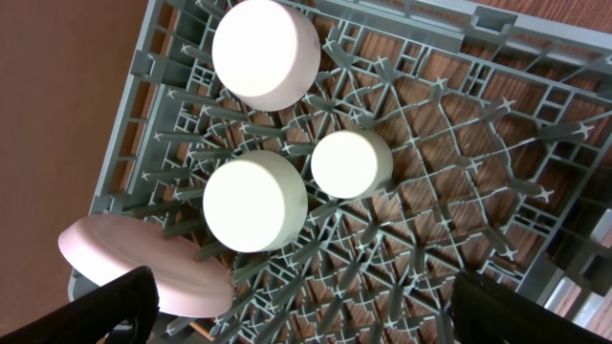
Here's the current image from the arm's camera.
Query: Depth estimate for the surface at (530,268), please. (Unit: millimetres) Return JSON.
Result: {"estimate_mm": 305}
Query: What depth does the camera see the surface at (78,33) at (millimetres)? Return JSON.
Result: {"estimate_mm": 375}
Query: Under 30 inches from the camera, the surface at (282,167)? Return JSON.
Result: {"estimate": true}
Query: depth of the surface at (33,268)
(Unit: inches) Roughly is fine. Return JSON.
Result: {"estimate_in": 17}
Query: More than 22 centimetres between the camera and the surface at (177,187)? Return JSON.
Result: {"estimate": true}
